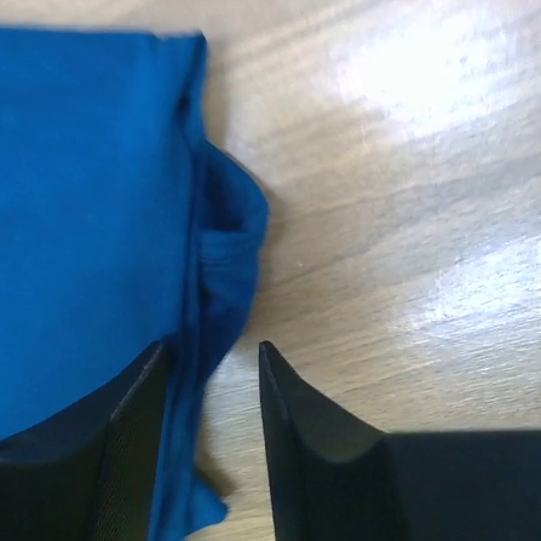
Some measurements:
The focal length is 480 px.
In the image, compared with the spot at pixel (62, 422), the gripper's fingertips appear higher.
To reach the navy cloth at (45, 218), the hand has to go left.
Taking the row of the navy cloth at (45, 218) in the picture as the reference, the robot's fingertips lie below it.
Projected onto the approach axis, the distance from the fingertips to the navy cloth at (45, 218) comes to 0.041 m.
